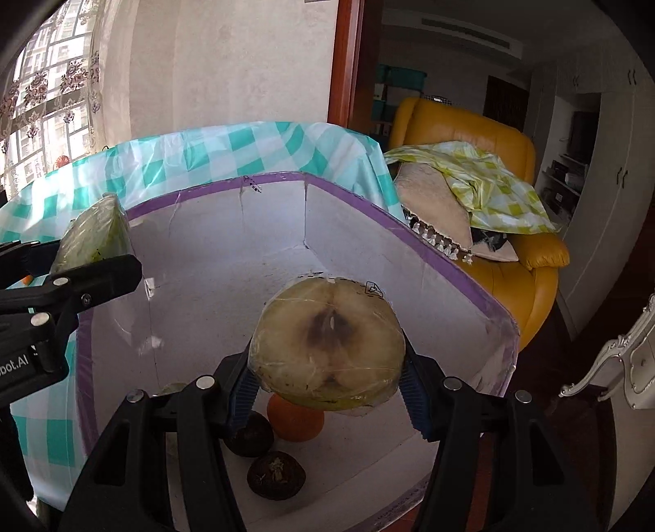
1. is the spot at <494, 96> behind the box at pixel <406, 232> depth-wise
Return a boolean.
true
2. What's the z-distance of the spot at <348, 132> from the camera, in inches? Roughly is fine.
It's roughly 13 inches from the lens.
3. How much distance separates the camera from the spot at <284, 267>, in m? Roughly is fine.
The camera is 0.33 metres from the spot at <284, 267>.
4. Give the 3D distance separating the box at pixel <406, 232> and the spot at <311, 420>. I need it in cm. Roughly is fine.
Straight line: 17 centimetres.
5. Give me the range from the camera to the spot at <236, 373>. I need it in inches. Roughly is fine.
Close to 3 inches.
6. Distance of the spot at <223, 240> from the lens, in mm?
Depth: 309 millimetres.
